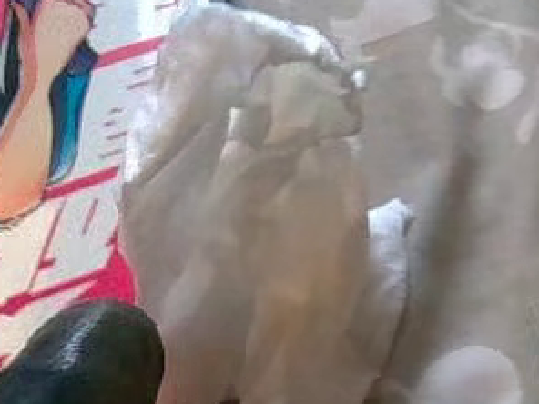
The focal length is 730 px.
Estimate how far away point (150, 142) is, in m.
0.11
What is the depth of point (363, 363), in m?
0.13
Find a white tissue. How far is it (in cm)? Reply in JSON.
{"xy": [272, 282], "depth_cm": 12.0}
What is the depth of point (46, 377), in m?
0.07
